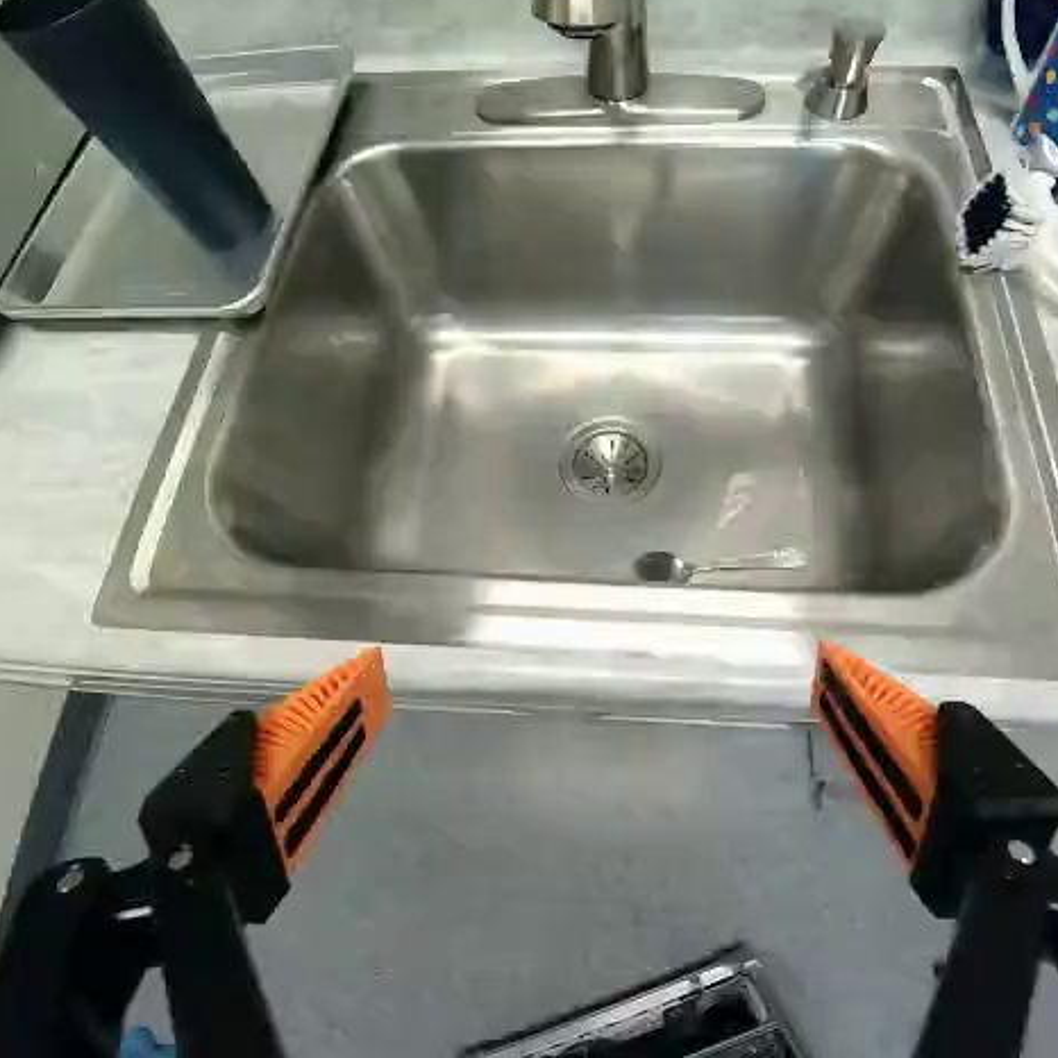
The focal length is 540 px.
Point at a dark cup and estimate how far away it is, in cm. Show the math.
Pixel: (130, 105)
Edges: (103, 144), (186, 66)
Size in the image = sqrt((186 - 103)**2 + (144 - 66)**2) = 114 px
Real size ~ 7.7 cm
Distance from the camera = focal length * real size / size in the image = 540 * 7.7 / 114 = 36.5 cm
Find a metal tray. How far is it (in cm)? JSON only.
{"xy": [60, 269], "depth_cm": 45.5}
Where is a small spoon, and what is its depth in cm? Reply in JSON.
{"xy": [723, 564], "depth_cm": 55.8}
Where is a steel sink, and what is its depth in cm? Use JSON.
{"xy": [607, 375], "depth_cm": 64.3}
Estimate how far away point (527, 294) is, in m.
0.620
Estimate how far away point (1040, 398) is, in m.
0.366
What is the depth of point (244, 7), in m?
0.492
